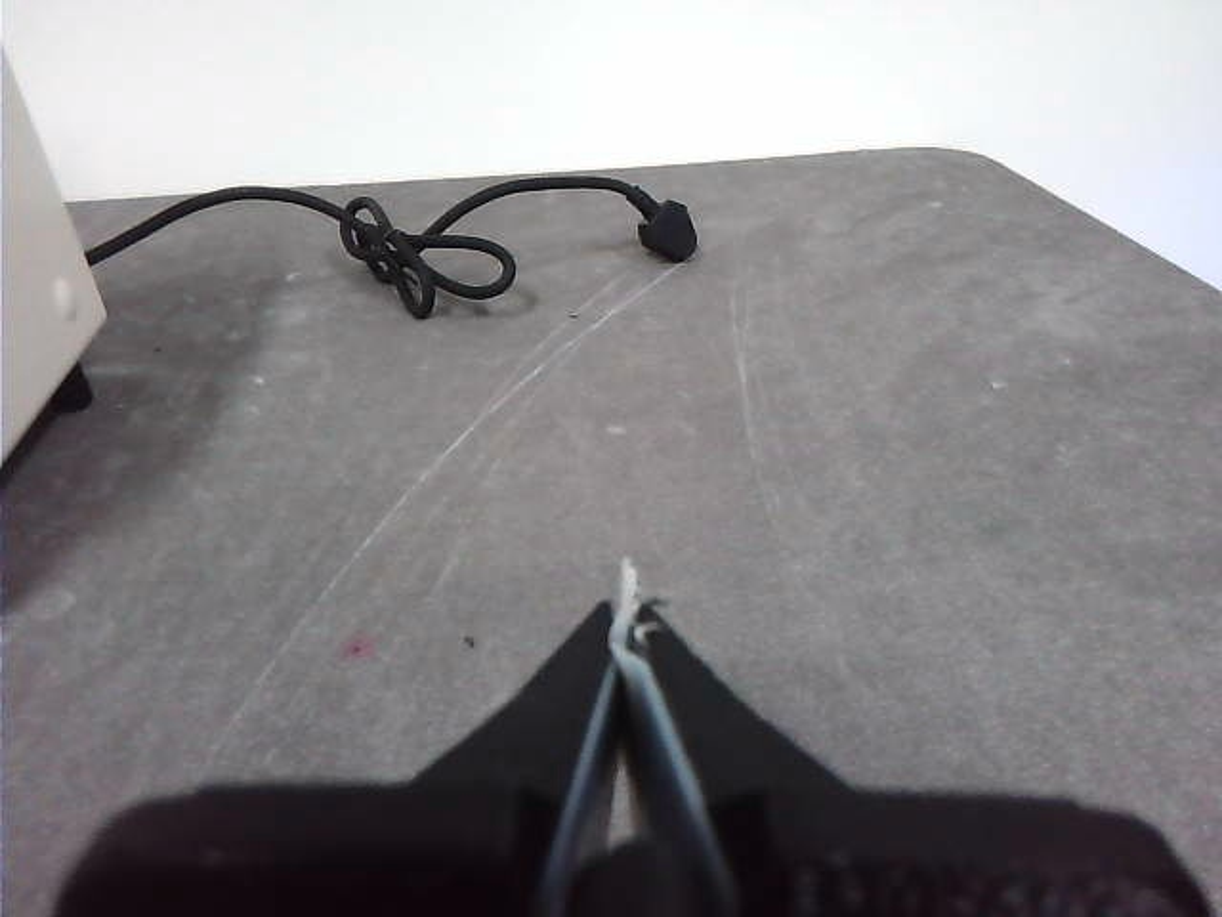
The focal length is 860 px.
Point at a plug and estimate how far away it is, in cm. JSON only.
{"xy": [669, 234], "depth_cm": 54.9}
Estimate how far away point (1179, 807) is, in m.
0.232
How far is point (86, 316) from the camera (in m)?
0.405
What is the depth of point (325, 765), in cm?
24.7
